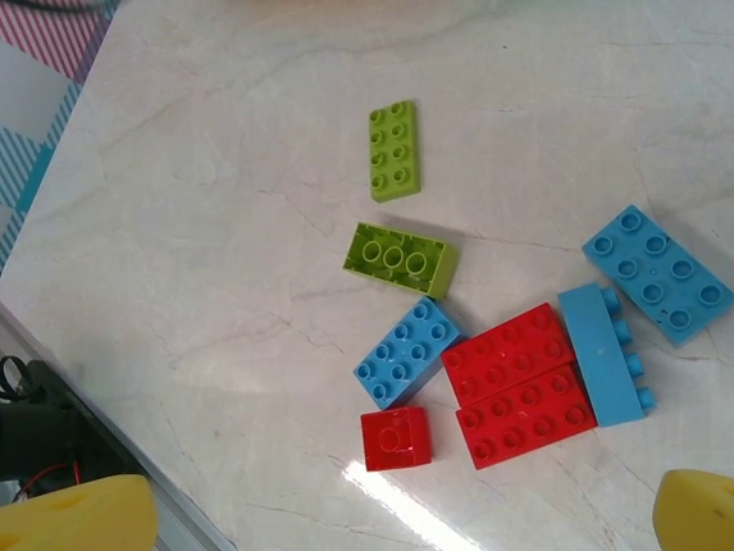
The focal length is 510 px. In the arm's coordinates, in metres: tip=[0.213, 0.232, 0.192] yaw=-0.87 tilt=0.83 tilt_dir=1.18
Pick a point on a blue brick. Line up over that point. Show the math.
Blue brick: pixel (673, 288)
Spot straight below the gripper: (567, 460)
Error right in the image ~ 0.057 m
Error up in the image ~ 0.075 m
Image right, in the arm's axes = (cos(yaw), sin(yaw)) = (cos(-0.87), sin(-0.87)) = (0.645, -0.764)
Image up, in the arm's axes = (-sin(yaw), cos(yaw)) = (0.764, 0.645)
Move = error right * image right + error up * image up = 0.057 * (0.645, -0.764) + 0.075 * (0.764, 0.645) = (0.094, 0.005) m
Goal = tip + move = (0.213, 0.232) + (0.094, 0.005) = (0.307, 0.237) m
Length of the move = sqrt(0.094**2 + 0.005**2) = 0.094 m
Lined up before the move (within 0.02 m)? 0.094 >= 0.02, so no
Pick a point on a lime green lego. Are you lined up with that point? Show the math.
Lime green lego: pixel (419, 263)
Spot straight below the gripper: (567, 460)
Error right in the image ~ -0.073 m
Error up in the image ~ 0.112 m
Image right, in the arm's axes = (cos(yaw), sin(yaw)) = (cos(-0.87), sin(-0.87)) = (0.645, -0.764)
Image up, in the arm's axes = (-sin(yaw), cos(yaw)) = (0.764, 0.645)
Move = error right * image right + error up * image up = -0.073 * (0.645, -0.764) + 0.112 * (0.764, 0.645) = (0.038, 0.128) m
Goal = tip + move = (0.213, 0.232) + (0.038, 0.128) = (0.251, 0.360) m
Length of the move = sqrt(0.038**2 + 0.128**2) = 0.134 m
Lined up (within 0.02 m)? 0.134 >= 0.02, so no
